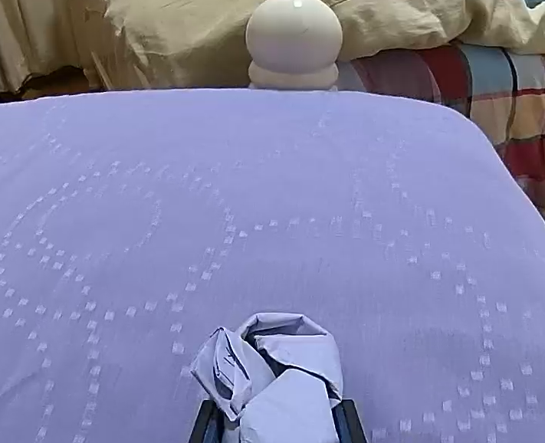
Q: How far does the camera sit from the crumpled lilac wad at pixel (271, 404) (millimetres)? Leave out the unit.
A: 102
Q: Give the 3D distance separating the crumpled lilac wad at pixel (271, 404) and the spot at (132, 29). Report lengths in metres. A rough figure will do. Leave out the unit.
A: 0.39
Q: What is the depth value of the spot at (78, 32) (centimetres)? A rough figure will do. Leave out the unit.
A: 156
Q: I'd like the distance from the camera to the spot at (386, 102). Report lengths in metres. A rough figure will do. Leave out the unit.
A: 0.26
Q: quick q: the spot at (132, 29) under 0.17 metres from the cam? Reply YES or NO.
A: NO
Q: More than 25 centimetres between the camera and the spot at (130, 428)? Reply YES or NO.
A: NO
